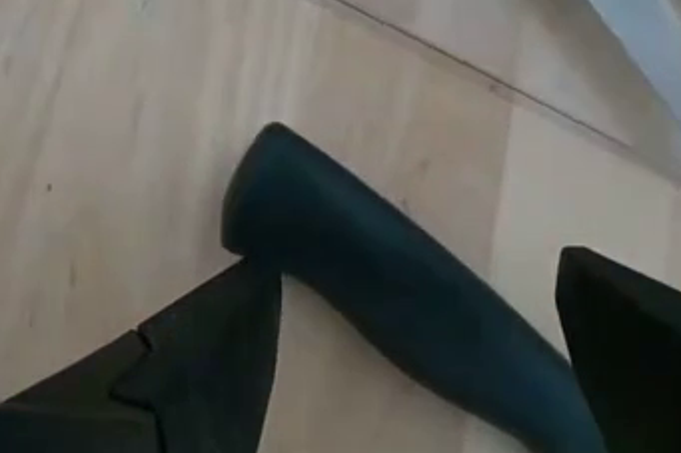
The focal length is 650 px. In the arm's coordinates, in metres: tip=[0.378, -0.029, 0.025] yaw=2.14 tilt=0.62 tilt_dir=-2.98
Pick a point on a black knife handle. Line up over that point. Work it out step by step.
Black knife handle: pixel (308, 220)
Where the gripper would land: (378, 274)
Error right in the image ≈ -0.015 m
Error up in the image ≈ 0.011 m
Image right, in the arm's axes = (cos(yaw), sin(yaw)) = (cos(2.14), sin(2.14)) = (-0.539, 0.842)
Image up, in the arm's axes = (-sin(yaw), cos(yaw)) = (-0.842, -0.539)
Move = error right * image right + error up * image up = -0.015 * (-0.539, 0.842) + 0.011 * (-0.842, -0.539) = (-0.001, -0.019) m
New position = tip + move = (0.378, -0.029) + (-0.001, -0.019) = (0.377, -0.048) m
Distance to move = sqrt((-0.001)^2 + (-0.019)^2) = 0.019 m
Lined up before moving (within 0.02 m)? 0.019 < 0.02, so yes
